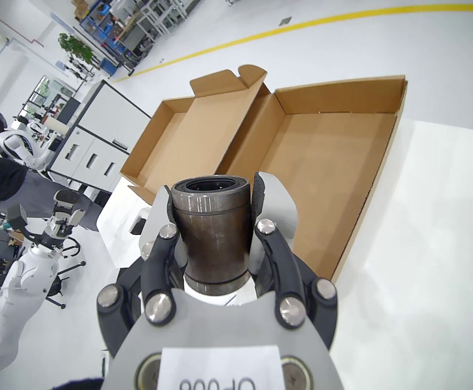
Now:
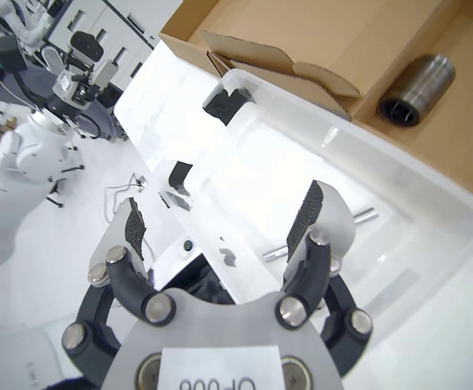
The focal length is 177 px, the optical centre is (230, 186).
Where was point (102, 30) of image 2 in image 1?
[94, 154]
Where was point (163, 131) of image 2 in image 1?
[126, 237]
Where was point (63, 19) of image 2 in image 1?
[61, 152]
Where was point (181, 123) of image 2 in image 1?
hidden
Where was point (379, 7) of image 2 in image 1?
[209, 158]
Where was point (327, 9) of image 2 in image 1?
[191, 160]
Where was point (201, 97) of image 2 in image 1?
[148, 210]
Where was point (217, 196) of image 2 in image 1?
hidden
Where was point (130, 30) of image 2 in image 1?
[116, 150]
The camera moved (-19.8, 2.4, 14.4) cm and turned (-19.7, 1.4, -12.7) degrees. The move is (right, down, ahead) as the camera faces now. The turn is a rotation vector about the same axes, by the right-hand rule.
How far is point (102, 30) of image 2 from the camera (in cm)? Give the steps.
Same point in image 1: (94, 154)
Lens distortion: too large to triangulate
Estimated depth: about 95.4 cm
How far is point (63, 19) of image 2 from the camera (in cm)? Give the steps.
Same point in image 1: (61, 152)
Lens distortion: too large to triangulate
Estimated depth: about 80.0 cm
